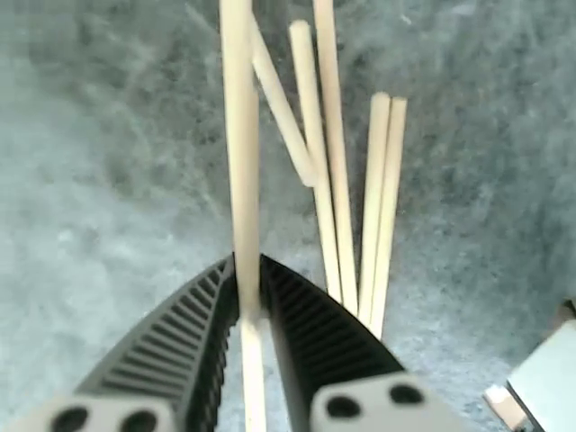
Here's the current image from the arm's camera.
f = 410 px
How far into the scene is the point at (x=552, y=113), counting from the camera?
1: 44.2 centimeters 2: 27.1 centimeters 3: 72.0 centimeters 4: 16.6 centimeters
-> 4
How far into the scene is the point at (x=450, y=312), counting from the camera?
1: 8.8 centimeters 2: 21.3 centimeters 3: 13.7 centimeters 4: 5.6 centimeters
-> 2
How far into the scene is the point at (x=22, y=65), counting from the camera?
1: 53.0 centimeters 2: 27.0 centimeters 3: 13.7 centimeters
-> 3
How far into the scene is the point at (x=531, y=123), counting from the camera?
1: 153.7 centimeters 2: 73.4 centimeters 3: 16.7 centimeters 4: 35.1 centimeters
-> 3
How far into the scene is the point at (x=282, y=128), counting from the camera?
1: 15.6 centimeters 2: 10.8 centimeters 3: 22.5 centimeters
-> 1
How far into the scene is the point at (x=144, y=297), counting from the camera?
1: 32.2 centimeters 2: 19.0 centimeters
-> 2
